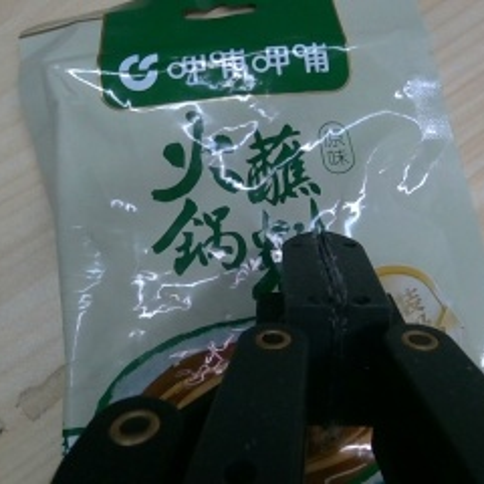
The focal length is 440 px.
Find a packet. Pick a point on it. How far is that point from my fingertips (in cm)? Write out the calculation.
Where the fingertips would meet: at (317, 271), depth ≈ 11.4 cm
Packet: at (240, 126), depth ≈ 13.1 cm
Forward = object depth − fingertip depth = 13.1 − 11.4 = 1.7 cm
Right of the fingertips ≈ -2.1 cm
Down from the fingertips ≈ -4.2 cm
Total distance = √(forward² + right² + down²) = √(1.7² + (-2.1)² + (-4.2)²) = 5.0 cm
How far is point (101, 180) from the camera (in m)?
0.110
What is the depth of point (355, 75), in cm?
13.7
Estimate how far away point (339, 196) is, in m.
0.127
